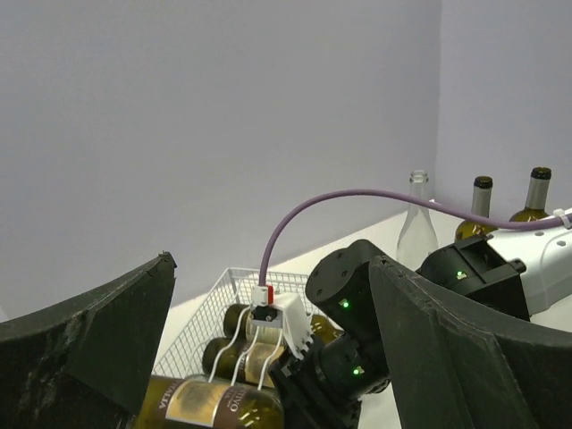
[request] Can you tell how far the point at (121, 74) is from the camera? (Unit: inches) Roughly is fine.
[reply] The point at (121, 74) is at a depth of 26 in.
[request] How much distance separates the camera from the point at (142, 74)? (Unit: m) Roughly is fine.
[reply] Along the camera's viewing axis, the point at (142, 74) is 0.67 m out.
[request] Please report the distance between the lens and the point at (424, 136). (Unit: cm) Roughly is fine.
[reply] The camera sees the point at (424, 136) at a depth of 107 cm.
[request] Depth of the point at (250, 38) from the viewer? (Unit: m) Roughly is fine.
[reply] From the viewpoint of this photo, the point at (250, 38) is 0.74 m away.
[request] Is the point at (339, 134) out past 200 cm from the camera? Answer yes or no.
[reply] no
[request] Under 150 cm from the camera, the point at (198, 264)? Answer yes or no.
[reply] yes
